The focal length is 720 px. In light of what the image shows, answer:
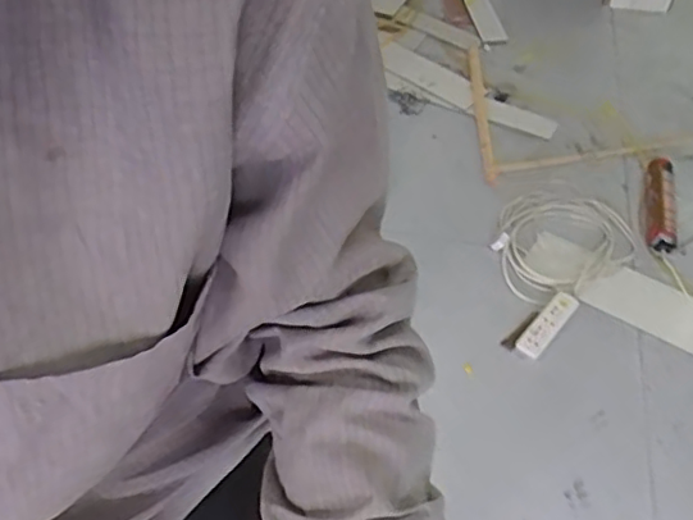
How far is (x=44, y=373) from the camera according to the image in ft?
0.763

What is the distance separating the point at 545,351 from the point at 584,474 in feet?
0.912

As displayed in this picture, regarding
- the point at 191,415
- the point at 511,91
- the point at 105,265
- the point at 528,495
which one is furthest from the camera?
the point at 511,91

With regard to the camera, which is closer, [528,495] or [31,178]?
[31,178]

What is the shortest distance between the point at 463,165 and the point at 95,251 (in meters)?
1.821

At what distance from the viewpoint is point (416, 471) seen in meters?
0.377

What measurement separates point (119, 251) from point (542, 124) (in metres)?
1.964

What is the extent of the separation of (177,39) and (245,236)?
0.083 metres

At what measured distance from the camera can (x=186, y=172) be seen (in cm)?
21.8

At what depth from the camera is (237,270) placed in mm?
277

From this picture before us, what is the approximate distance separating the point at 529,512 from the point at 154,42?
1.350 m

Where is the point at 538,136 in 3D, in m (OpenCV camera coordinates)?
(0.555, -0.357, 2.085)

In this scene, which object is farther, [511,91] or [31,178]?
[511,91]

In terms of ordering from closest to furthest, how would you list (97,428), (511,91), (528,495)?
(97,428)
(528,495)
(511,91)

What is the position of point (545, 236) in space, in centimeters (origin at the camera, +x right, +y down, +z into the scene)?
(49.4, -5.9, 179.4)

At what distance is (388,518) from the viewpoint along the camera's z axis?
0.355 metres

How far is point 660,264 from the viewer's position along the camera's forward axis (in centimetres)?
174.3

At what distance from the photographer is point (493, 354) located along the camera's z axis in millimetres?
1575

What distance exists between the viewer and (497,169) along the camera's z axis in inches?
76.80

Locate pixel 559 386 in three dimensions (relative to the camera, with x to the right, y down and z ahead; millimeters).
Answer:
(452, 268, 1534)

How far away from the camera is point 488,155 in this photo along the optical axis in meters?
2.009

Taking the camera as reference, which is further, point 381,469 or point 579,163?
point 579,163

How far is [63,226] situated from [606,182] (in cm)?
190.1
